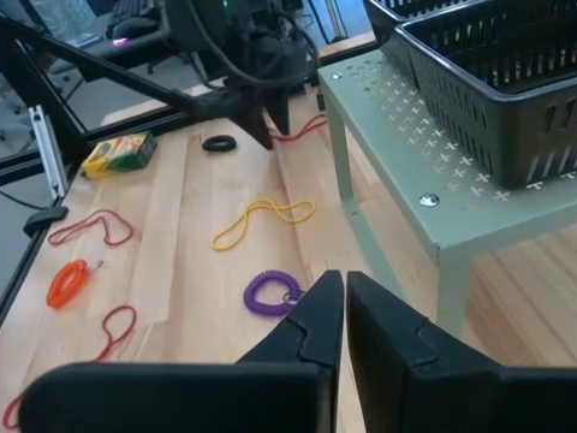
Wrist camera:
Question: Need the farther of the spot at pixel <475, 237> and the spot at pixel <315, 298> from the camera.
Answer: spot at pixel <475, 237>

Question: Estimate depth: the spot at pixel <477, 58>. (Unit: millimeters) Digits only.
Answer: 218

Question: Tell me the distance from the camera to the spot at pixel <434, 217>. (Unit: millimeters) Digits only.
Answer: 169

